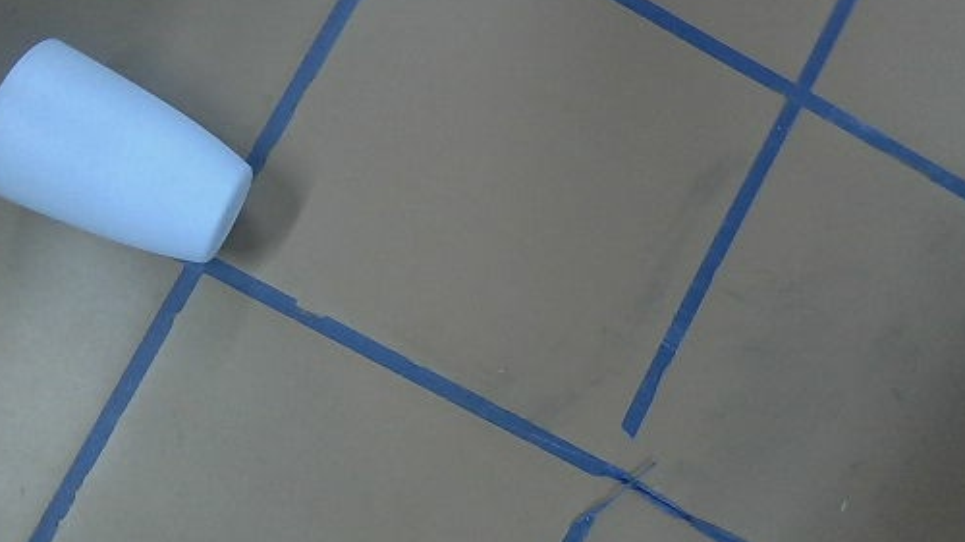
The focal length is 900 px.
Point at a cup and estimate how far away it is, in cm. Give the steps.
Pixel: (78, 145)
Opposite edges: (80, 226), (147, 93)
Size in the image = √((147 − 80)² + (226 − 93)²) = 149 px
Actual size ≈ 6.8 cm
Distance = focal length × actual size ÷ size in the image = 900 × 6.8 ÷ 149 = 41.1 cm
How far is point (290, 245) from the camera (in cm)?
47.1
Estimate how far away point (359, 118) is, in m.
0.478
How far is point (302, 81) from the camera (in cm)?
47.6
